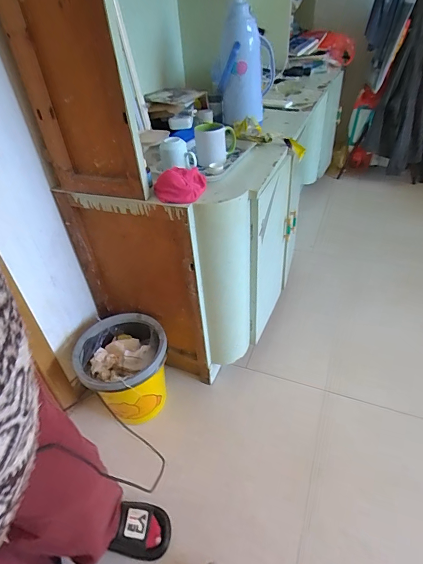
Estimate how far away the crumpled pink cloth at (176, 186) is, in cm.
83.0
